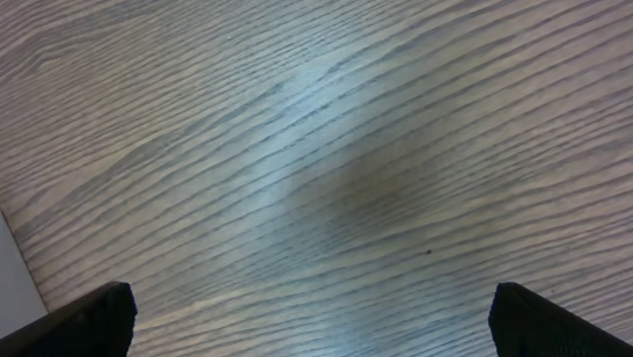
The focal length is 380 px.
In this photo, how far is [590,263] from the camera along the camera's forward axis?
0.250m

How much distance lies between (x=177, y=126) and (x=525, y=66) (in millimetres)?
232

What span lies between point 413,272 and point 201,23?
0.221 metres

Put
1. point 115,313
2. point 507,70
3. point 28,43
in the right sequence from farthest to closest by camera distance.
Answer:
point 28,43, point 507,70, point 115,313

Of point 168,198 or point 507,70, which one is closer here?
point 507,70

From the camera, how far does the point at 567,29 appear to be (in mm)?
232

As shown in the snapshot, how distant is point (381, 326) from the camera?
0.870 feet

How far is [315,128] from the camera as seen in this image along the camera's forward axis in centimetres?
25.0

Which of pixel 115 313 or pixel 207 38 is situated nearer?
pixel 115 313

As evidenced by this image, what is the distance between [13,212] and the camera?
0.901 feet

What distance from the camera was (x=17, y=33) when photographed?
25.7 centimetres

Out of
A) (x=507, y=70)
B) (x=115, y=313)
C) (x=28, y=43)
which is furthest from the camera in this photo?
(x=28, y=43)

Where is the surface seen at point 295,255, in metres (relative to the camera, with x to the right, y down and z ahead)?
(-0.015, 0.053, 0.263)

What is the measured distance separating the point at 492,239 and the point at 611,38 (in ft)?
0.470

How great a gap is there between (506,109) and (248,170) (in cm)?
17.3

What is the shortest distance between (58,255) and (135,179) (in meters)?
0.087

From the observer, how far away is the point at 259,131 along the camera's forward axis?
253 millimetres

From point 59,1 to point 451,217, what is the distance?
12.12 inches

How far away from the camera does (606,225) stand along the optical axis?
0.246 metres

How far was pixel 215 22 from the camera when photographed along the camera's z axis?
0.807 ft

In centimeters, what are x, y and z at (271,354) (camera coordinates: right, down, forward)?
(-3.3, 12.7, 27.4)

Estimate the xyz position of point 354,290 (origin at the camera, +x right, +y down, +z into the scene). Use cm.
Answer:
(2.6, 7.7, 26.3)
